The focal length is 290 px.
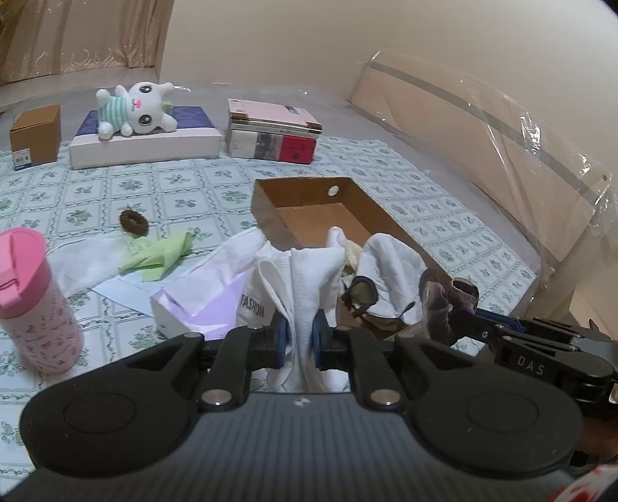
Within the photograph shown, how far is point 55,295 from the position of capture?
191mm

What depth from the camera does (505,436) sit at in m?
0.038

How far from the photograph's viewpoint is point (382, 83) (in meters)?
1.513

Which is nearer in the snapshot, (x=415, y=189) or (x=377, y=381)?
(x=377, y=381)

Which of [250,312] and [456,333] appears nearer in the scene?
[250,312]

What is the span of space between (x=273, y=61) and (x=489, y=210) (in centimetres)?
128.9

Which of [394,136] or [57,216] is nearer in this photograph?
[57,216]

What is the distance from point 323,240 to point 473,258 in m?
0.419

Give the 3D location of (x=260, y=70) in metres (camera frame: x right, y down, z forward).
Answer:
(-0.220, -0.931, 1.336)

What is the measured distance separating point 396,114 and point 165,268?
5.060 feet

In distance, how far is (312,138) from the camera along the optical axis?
705mm

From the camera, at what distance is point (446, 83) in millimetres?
1184

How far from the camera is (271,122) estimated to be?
2.133 ft

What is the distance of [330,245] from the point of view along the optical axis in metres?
0.393

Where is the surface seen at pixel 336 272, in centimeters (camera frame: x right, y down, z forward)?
(1.7, 1.4, 14.4)

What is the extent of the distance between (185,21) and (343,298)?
1.402 m

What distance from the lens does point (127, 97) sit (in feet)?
1.550

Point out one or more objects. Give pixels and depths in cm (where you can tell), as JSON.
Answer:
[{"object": "white folded cloth", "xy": [304, 278], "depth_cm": 13.6}, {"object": "purple tissue pack", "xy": [193, 305], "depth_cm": 25.4}, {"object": "brown scrunchie", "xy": [133, 222], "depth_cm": 38.6}, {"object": "pink bottle", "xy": [33, 297]}, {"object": "cardboard box", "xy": [304, 195], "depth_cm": 55.0}, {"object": "plush rabbit", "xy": [133, 107], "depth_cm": 47.9}]
